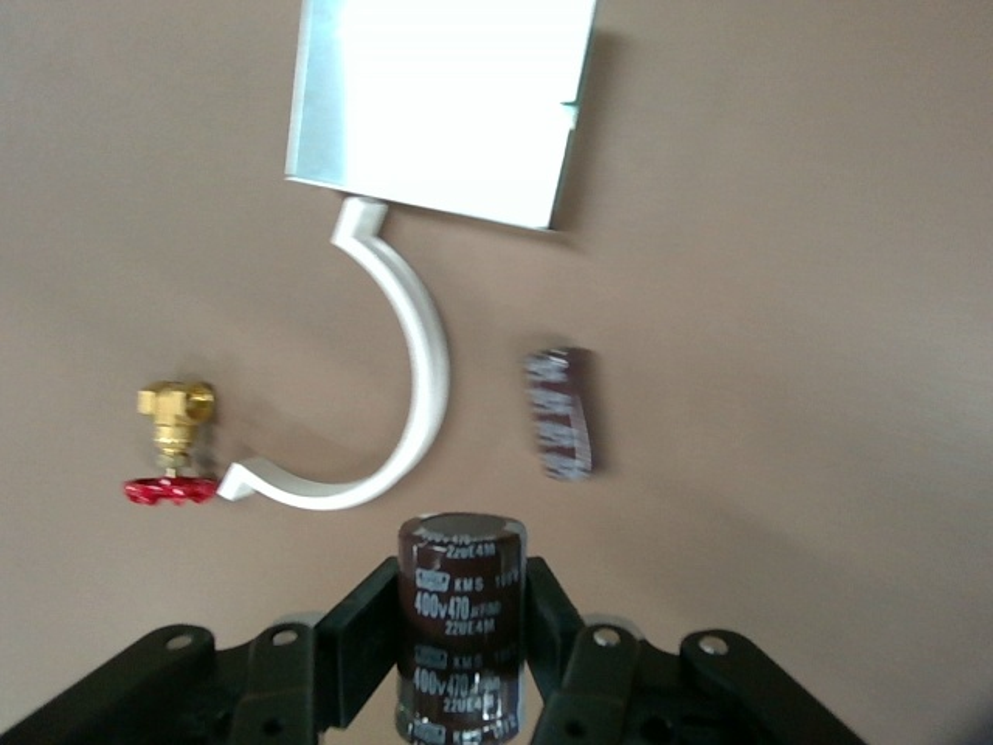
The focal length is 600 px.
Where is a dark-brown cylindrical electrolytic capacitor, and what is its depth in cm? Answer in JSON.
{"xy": [461, 578], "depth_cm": 12.8}
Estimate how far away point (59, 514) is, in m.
0.43
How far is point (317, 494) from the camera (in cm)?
34.5
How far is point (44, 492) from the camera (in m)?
0.43
